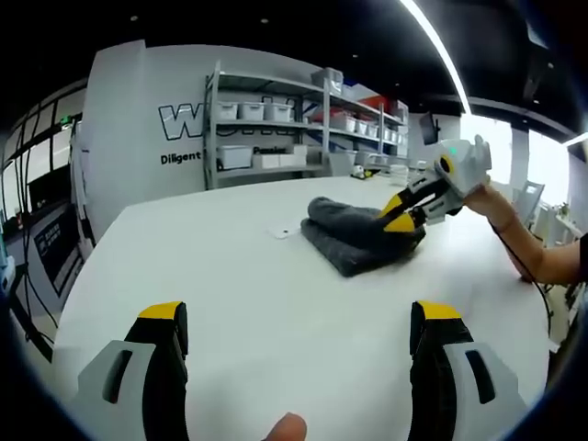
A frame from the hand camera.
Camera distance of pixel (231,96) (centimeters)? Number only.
214.4
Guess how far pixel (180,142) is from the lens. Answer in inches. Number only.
77.8
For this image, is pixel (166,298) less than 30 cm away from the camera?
Yep
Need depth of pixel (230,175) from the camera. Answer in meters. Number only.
2.016
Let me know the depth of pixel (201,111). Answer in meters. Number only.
2.000
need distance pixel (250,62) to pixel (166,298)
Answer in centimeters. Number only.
311.5
